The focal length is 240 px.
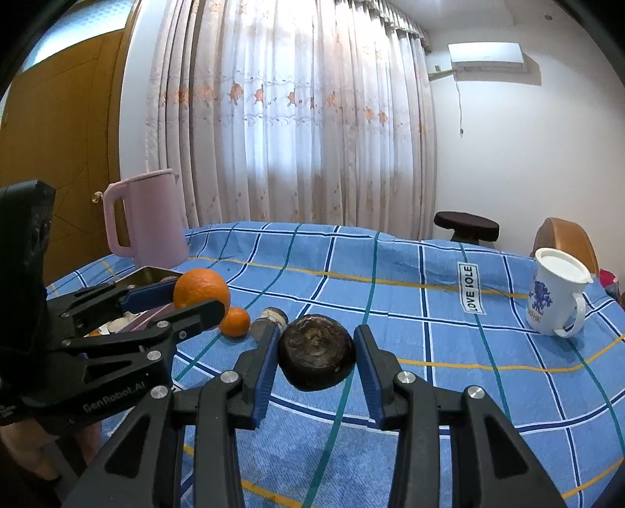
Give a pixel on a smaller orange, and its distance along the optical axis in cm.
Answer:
(234, 321), 24.9 cm

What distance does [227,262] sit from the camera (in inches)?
17.82

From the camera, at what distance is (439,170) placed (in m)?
2.111

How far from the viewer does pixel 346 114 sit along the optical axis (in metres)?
1.314

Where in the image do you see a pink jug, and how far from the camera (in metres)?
(150,219), 0.406 metres

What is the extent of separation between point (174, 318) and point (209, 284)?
0.040m

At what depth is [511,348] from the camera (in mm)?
198

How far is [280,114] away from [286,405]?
1.360 meters

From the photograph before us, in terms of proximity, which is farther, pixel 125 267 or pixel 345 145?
pixel 345 145

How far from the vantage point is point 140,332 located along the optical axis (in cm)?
9.5

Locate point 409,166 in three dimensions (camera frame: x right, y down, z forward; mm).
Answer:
(825, -895, 1840)

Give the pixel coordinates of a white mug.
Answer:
(555, 297)

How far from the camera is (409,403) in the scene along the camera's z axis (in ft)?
0.211

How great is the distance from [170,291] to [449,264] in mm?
365

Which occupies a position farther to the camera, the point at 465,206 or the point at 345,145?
the point at 465,206

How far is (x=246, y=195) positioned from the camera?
112.2 centimetres

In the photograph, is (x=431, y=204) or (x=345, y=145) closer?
(x=345, y=145)

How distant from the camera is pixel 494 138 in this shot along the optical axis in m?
1.552

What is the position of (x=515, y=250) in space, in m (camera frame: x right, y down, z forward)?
(1.942, -0.178, 1.716)

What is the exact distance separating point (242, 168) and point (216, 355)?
1056 millimetres
